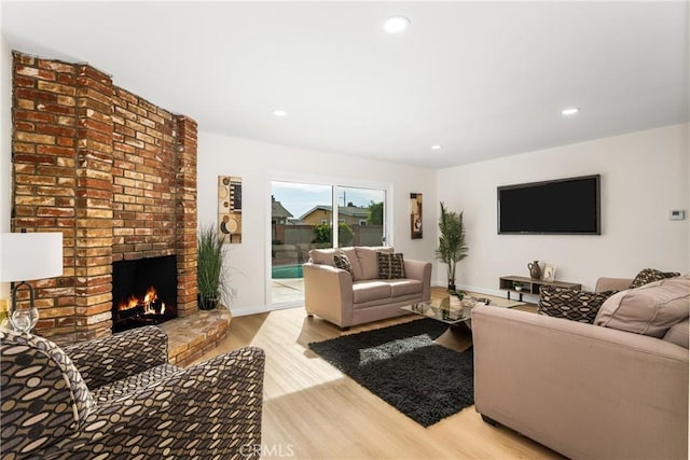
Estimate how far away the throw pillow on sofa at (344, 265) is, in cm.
410.9
